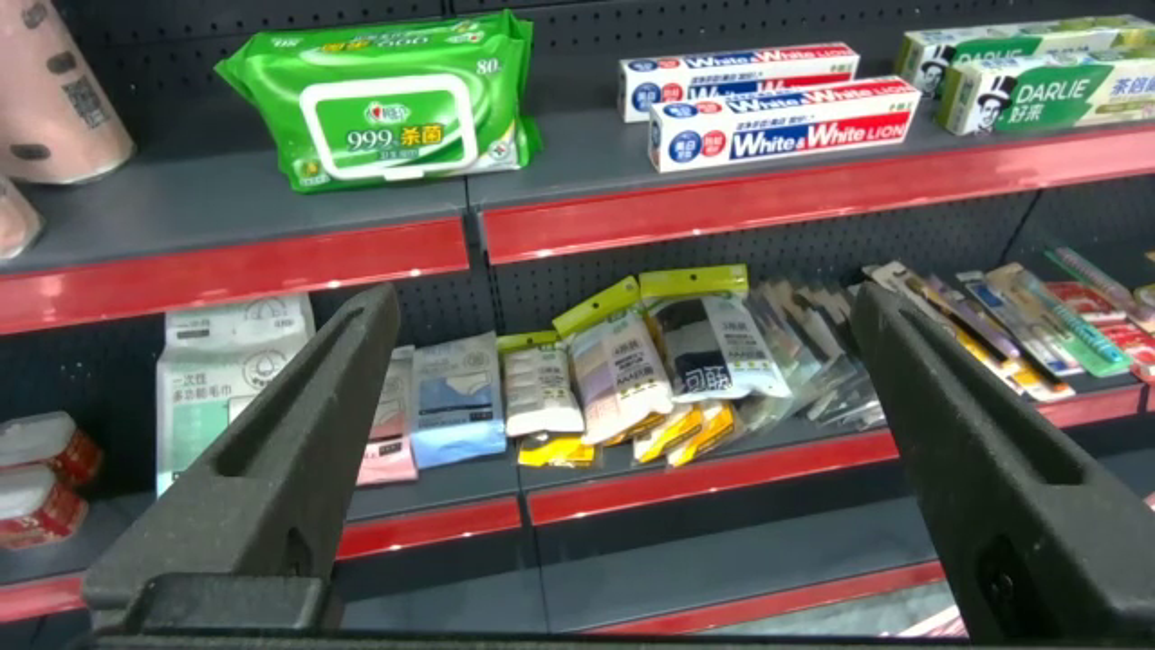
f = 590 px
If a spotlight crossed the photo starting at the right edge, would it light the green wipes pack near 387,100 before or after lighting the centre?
after
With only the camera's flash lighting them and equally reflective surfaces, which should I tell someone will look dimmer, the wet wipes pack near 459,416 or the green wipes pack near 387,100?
the wet wipes pack
